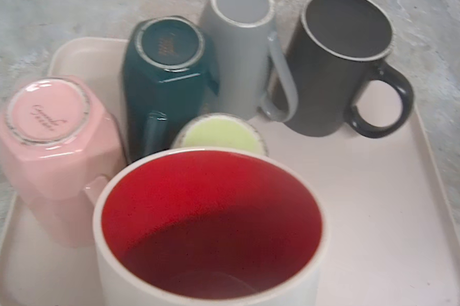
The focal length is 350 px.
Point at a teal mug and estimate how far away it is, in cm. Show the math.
Position in the image: (168, 65)
Edge pixels: (123, 91), (218, 82)
Span in the image = √((218 - 123)² + (91 - 82)²) = 95 px
Actual span ≈ 6.8 cm
Distance = focal length × actual span / span in the image = 350 × 6.8 / 95 = 25.1 cm
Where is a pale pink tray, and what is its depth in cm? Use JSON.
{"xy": [397, 286], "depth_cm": 29.1}
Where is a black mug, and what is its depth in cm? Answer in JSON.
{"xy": [339, 45], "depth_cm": 27.6}
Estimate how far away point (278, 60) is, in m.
0.294
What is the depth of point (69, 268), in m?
0.275
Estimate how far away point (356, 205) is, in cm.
32.3
